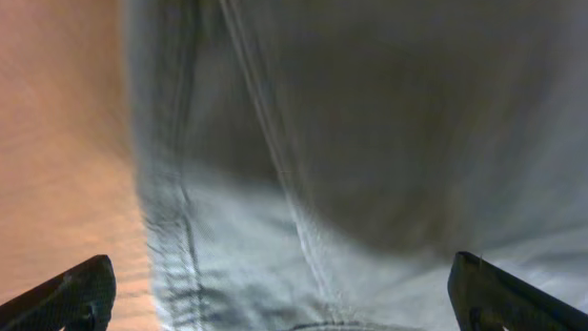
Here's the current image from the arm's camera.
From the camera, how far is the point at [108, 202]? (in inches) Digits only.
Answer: 4.9
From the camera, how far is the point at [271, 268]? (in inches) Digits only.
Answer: 5.1
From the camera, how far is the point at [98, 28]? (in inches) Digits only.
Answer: 4.2
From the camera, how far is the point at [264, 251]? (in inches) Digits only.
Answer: 5.0
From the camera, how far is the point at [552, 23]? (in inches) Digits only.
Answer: 3.9
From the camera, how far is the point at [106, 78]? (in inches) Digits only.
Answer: 4.3
